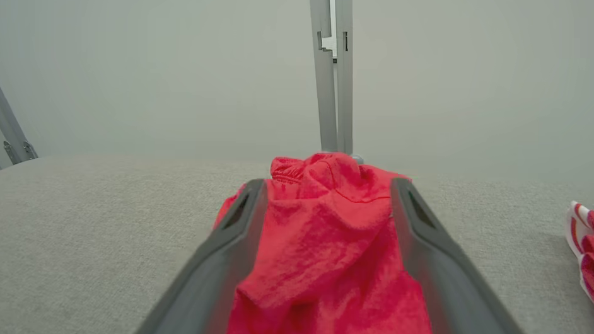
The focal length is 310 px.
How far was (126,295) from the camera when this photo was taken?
0.827ft

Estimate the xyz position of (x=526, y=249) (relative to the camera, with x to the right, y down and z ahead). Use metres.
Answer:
(0.194, 0.070, 0.250)

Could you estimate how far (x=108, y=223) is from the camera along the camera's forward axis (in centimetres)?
34.1

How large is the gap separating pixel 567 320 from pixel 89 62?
101.9cm

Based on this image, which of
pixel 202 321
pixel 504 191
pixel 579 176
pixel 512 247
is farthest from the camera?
pixel 579 176

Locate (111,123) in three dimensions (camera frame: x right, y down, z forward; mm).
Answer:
(-522, -123, 901)

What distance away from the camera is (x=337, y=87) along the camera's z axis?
0.660 meters

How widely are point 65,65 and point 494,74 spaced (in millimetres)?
1031

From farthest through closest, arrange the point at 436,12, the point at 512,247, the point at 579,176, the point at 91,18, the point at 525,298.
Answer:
the point at 91,18 > the point at 579,176 > the point at 436,12 > the point at 512,247 > the point at 525,298

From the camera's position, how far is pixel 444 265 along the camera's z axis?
0.072 m

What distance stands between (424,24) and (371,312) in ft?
1.740

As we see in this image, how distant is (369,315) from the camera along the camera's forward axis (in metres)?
0.198

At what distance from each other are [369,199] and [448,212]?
12.3cm

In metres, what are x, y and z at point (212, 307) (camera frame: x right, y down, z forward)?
(-0.018, 0.030, 0.069)

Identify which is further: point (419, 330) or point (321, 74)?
point (321, 74)

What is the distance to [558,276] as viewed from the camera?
0.222 m

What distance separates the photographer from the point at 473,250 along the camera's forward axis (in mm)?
253

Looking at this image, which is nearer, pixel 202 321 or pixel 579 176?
pixel 202 321

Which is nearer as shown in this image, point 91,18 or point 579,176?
point 579,176

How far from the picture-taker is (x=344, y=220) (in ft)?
0.646

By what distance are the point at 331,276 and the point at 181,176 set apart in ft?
0.969

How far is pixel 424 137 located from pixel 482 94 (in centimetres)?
13.8

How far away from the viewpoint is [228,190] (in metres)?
0.378
